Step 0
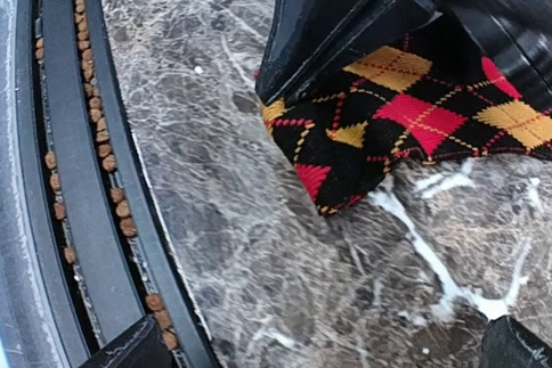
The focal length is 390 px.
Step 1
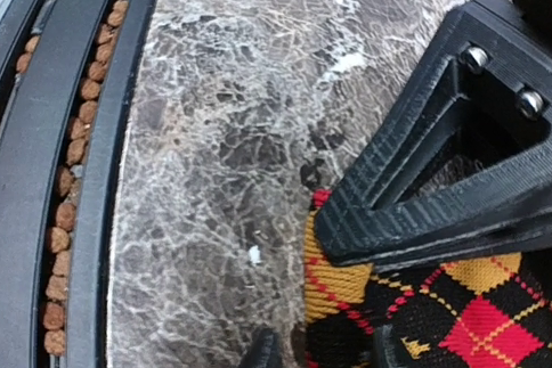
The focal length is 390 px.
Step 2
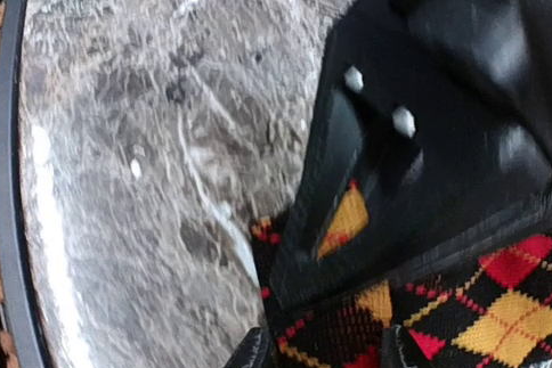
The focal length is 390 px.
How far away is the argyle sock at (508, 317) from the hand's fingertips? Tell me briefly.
About 8.1 cm from the argyle sock at (508, 317).

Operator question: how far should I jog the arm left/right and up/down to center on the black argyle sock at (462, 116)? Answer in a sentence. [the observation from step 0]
The move is 6.8 cm to the right and 1.9 cm up.

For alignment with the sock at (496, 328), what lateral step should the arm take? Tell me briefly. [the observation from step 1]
Just about 6.1 cm to the right.

